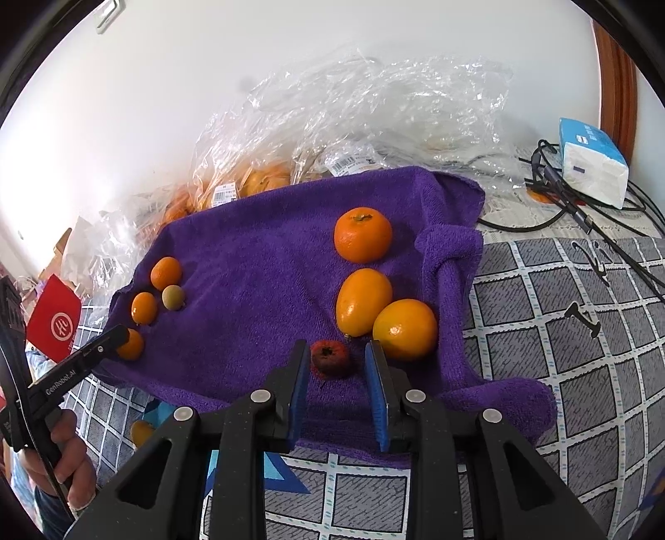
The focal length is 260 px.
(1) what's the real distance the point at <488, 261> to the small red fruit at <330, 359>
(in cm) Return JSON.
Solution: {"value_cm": 13.0}
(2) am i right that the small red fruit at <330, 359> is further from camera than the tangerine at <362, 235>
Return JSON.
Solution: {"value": false}
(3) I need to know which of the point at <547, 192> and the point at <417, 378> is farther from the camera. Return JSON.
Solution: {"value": "point at <547, 192>"}
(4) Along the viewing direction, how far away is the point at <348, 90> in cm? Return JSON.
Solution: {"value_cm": 24.9}
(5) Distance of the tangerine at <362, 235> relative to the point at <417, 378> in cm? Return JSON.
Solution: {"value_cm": 9.7}
